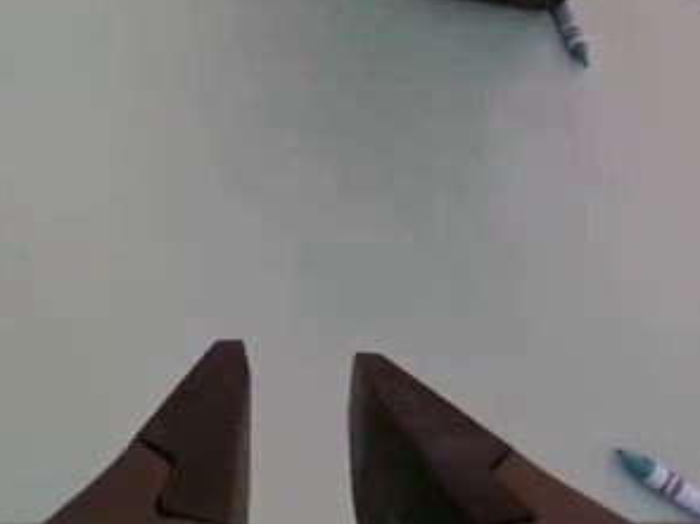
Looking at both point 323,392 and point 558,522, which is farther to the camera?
point 323,392

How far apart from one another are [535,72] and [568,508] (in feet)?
1.184

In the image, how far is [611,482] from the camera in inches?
11.63

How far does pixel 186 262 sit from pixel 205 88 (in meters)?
0.083

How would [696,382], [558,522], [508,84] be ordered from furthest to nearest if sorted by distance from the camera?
1. [508,84]
2. [696,382]
3. [558,522]

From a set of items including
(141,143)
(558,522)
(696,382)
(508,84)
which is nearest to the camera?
(558,522)

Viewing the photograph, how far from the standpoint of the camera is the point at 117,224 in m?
0.263

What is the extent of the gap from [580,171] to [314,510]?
215 millimetres

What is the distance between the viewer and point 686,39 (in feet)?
1.549

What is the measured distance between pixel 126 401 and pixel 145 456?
0.173m

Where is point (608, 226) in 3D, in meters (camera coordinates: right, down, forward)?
(0.114, -0.016, 0.366)

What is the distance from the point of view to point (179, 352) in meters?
0.250

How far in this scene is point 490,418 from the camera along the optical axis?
0.944ft

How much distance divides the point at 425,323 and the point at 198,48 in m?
0.148

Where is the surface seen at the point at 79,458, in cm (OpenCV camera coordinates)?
(-8.1, 5.9, 22.0)

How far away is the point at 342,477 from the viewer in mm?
252

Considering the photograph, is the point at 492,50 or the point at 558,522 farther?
the point at 492,50

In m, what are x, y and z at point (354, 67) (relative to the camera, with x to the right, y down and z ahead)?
(0.001, -0.088, 0.351)

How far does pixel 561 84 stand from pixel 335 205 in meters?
0.162

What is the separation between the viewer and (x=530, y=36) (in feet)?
1.364

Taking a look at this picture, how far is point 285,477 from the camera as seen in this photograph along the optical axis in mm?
244

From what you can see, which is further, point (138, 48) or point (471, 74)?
point (471, 74)

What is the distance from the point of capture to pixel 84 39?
296 mm
